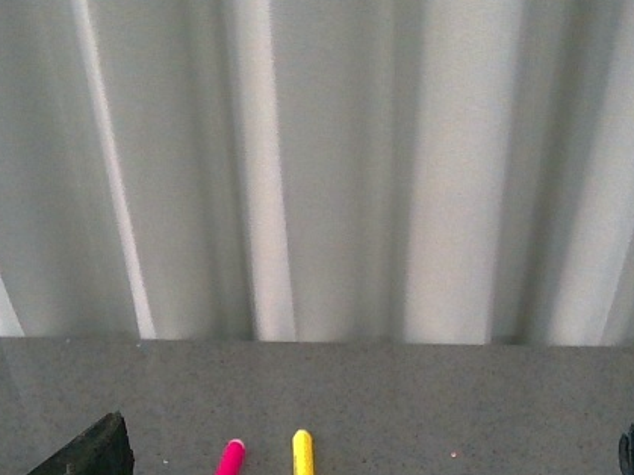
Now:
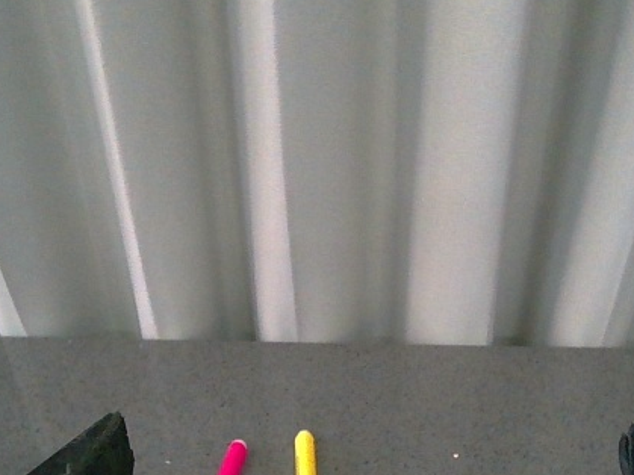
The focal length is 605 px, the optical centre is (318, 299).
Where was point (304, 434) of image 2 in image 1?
[302, 434]
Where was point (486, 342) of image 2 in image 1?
[484, 341]
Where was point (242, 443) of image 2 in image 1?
[240, 443]
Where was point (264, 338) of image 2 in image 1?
[261, 337]
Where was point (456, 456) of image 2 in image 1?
[454, 455]
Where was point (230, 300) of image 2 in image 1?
[228, 299]
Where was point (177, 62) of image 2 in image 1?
[174, 62]
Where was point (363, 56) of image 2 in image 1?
[360, 55]
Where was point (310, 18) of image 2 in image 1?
[307, 17]
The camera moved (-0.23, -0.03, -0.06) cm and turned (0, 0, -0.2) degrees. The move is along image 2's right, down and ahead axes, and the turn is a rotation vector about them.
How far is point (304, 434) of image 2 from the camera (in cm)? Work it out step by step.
Same point in image 1: (302, 434)
Lens distortion: small
With the camera's turn undone = (302, 434) rotated by (0, 0, 0.2) degrees = (302, 434)
Shift in x = 302 − 304 = -2 px, too small to triangulate
Estimated depth ≈ 50.9 cm
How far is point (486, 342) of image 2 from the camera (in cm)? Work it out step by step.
Same point in image 1: (484, 341)
Lens distortion: small
With the camera's turn undone = (484, 341) rotated by (0, 0, 0.2) degrees = (484, 342)
Shift in x = 484 − 486 = -2 px, too small to triangulate
Estimated depth ≈ 65.0 cm
